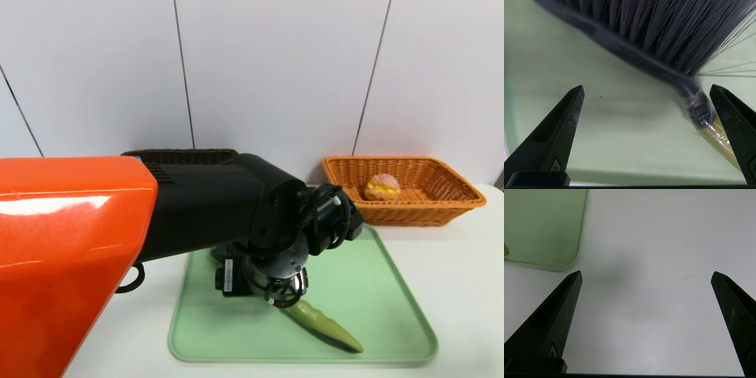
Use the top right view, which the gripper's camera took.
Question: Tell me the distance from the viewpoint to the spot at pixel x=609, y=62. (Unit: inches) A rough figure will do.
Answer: approximately 6 in

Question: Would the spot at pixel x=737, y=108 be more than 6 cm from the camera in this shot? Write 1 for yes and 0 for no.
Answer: 1

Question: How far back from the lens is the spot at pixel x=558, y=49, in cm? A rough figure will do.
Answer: approximately 14 cm

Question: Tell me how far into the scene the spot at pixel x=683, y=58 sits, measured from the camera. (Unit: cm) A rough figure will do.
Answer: approximately 13 cm

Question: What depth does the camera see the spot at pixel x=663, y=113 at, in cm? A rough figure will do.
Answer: approximately 15 cm

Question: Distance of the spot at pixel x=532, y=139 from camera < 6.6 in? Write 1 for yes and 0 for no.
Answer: 1

